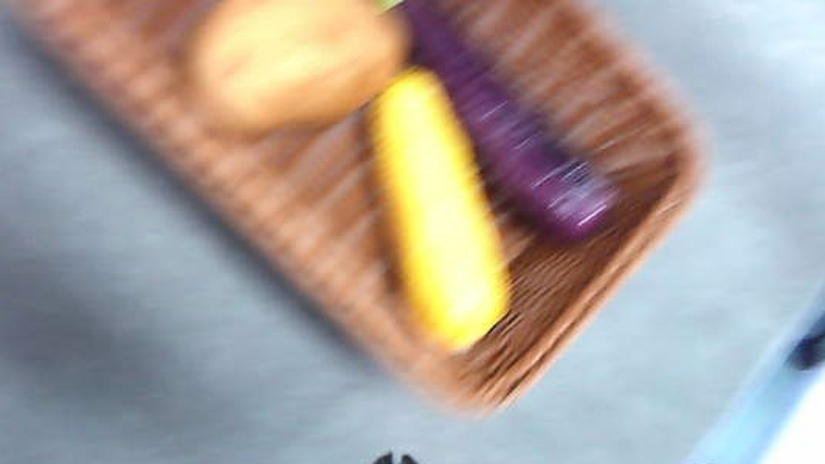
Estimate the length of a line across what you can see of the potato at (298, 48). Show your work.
Real size ≈ 11.8 cm
Endpoints: (188, 62), (407, 36)
Apparent size = √((407 − 188)² + (62 − 36)²) = 221 px
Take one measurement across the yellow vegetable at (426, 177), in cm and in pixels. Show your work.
Real size ≈ 15.3 cm
Endpoints: (398, 76), (474, 342)
Apparent size = √((474 − 398)² + (342 − 76)²) = 277 px
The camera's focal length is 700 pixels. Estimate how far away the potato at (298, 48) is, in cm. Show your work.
Depth = focal length × real size / apparent size = 700 × 11.8 / 221 = 37.4 cm
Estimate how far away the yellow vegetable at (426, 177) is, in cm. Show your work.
Depth = focal length × real size / apparent size = 700 × 15.3 / 277 = 38.7 cm
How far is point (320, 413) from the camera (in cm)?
38.9
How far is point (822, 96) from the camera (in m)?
0.60
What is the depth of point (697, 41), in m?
0.59
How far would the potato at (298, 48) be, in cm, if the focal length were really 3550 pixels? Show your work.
Depth = focal length × real size / apparent size = 3550 × 11.8 / 221 = 189.5 cm
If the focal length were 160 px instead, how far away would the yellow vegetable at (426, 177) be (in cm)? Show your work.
Depth = focal length × real size / apparent size = 160 × 15.3 / 277 = 8.8 cm
